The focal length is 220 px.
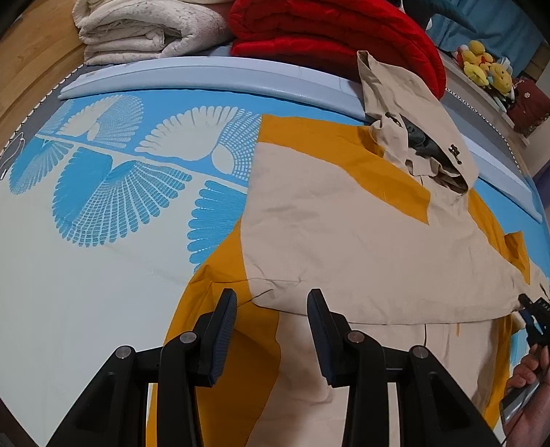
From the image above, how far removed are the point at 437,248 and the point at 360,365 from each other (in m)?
0.30

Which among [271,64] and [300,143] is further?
[271,64]

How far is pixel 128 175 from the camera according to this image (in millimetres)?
269

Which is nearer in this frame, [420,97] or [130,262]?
[130,262]

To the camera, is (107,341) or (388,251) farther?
(388,251)

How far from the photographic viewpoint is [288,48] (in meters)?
0.41

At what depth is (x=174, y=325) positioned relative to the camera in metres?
0.18

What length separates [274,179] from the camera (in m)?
0.26

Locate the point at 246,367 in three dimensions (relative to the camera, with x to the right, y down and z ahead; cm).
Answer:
(-2.6, 13.4, 17.8)

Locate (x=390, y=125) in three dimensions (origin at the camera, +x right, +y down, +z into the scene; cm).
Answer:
(18.3, -15.9, 29.9)

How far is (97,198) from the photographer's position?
9.76 inches

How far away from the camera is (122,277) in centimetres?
20.7

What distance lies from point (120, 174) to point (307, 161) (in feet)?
0.87

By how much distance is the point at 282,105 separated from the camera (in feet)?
1.22

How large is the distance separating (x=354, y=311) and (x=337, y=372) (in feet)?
0.55

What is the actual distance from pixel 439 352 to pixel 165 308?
34.3 cm

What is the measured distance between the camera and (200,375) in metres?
0.06

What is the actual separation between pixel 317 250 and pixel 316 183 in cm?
8.1

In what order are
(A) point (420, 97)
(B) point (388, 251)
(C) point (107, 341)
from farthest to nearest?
(A) point (420, 97) > (B) point (388, 251) > (C) point (107, 341)

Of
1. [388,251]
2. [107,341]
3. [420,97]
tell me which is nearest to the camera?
[107,341]

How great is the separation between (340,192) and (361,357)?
0.738 ft

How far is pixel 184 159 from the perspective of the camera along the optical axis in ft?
0.95

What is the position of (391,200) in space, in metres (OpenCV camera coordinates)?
(0.162, -0.034, 0.282)
